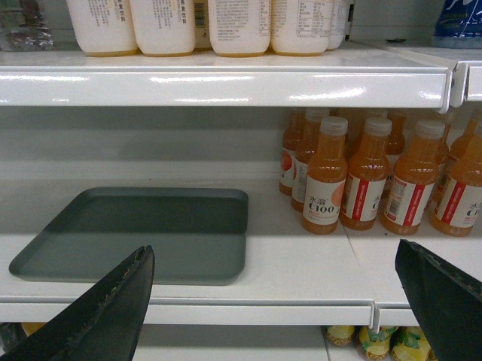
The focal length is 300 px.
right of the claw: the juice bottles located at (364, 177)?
Yes.
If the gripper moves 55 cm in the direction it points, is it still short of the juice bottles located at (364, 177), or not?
No.
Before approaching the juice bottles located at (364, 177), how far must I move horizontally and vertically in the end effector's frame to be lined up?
Right: 17.7 cm and down: 16.3 cm.
